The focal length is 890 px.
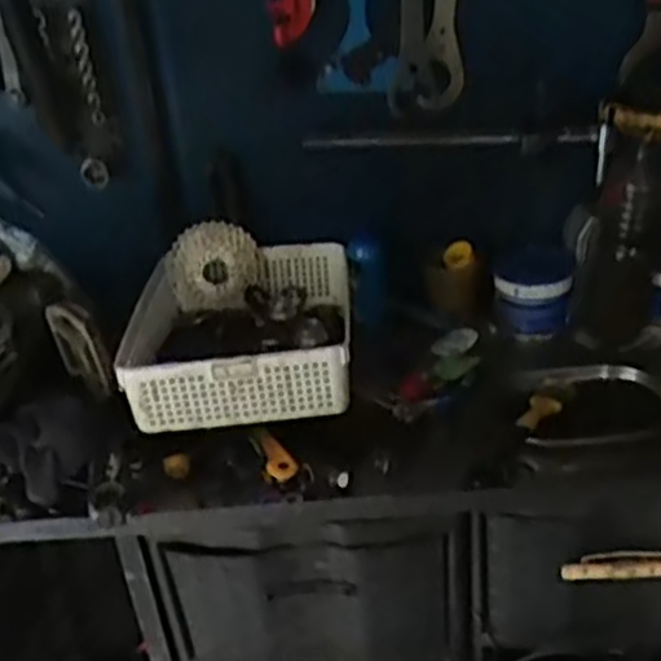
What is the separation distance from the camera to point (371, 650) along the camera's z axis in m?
1.015

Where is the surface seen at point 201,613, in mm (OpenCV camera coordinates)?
(-145, 319, 1014)

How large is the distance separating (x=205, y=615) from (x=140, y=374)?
292 millimetres

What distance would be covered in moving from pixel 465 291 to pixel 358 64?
1.048ft

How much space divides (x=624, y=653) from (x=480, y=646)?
16.9cm

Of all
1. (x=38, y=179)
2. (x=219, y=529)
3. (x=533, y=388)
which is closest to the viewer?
(x=219, y=529)

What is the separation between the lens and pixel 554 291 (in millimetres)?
1128

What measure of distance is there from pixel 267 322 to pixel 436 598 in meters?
0.407

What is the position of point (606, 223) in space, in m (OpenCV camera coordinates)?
(0.338, -0.132, 1.078)

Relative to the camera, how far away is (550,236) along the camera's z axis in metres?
1.215

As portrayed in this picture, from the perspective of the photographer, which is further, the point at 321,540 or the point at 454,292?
the point at 454,292

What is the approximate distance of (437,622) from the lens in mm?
1006

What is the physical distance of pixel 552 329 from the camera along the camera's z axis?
1166 millimetres

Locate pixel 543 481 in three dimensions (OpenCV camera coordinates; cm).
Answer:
(22.3, 15.8, 91.6)

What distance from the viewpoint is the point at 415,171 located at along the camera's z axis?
1217mm

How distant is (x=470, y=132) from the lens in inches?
45.25

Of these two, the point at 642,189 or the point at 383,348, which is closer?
the point at 642,189

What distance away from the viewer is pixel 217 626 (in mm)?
1016

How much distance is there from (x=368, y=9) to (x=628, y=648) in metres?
0.814

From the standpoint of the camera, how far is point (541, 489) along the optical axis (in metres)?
0.912

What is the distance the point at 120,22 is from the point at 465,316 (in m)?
0.550

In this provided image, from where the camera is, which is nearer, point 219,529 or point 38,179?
point 219,529

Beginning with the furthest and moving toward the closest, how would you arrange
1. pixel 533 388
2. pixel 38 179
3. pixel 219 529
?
pixel 38 179 > pixel 533 388 > pixel 219 529
